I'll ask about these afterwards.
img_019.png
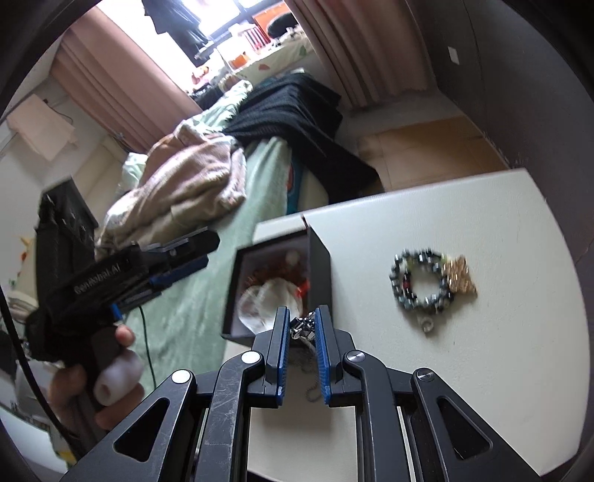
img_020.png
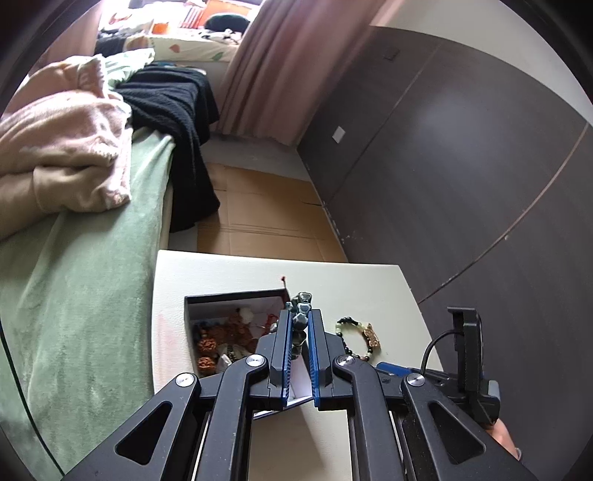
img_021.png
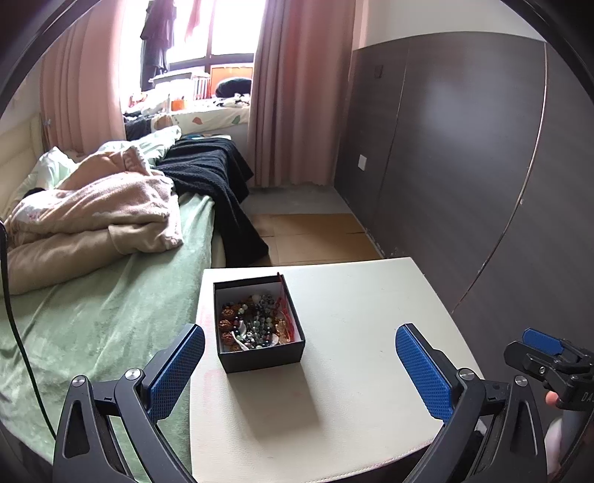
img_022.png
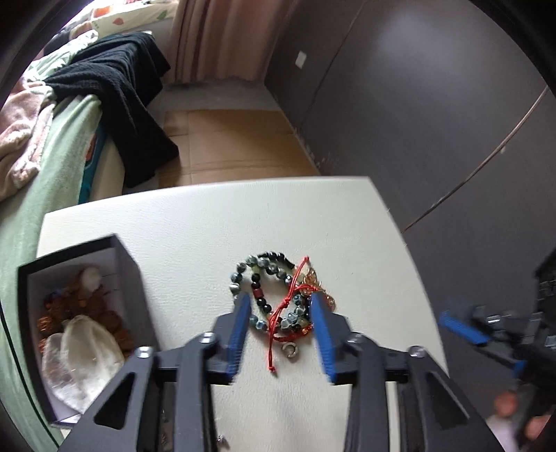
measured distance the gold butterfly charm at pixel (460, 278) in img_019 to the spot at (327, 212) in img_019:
20 cm
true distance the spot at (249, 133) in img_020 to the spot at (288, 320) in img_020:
155 cm
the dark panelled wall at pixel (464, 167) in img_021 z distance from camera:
59 cm
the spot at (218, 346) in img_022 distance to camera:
7 cm
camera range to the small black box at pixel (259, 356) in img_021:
25 cm
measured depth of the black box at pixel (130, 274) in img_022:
11 cm
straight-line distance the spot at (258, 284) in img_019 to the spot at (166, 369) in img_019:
25 cm
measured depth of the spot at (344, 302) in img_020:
33 cm
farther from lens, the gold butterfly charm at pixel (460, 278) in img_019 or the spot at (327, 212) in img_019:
the spot at (327, 212) in img_019
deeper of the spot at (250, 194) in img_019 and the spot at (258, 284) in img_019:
the spot at (250, 194) in img_019
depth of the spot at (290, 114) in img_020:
129 cm
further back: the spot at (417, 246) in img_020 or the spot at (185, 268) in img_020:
the spot at (417, 246) in img_020
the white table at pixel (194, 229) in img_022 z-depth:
18 cm
